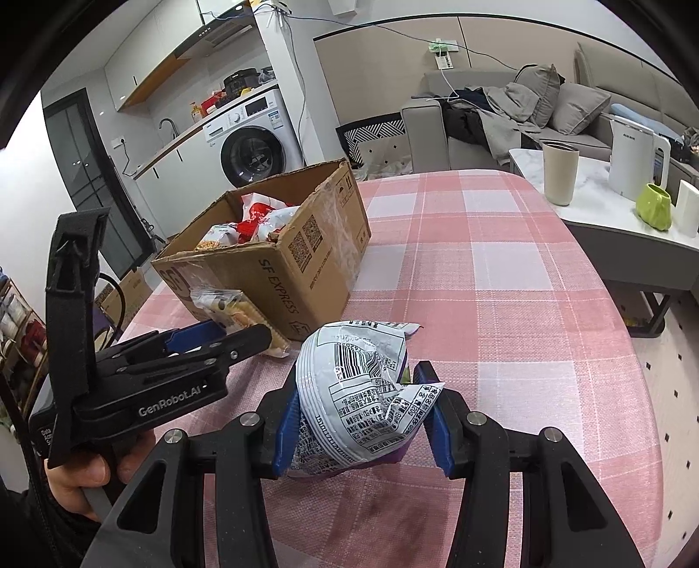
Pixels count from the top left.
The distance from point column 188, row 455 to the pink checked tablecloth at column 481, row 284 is 238 mm.
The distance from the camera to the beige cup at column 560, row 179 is 389 mm.
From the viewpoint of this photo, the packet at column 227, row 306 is 183 mm away.
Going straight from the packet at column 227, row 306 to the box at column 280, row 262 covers 63 mm.
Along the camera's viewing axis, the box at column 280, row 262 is 157 mm out.
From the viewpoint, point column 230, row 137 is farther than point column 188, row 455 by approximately 1299 mm.
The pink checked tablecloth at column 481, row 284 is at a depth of 224 mm.
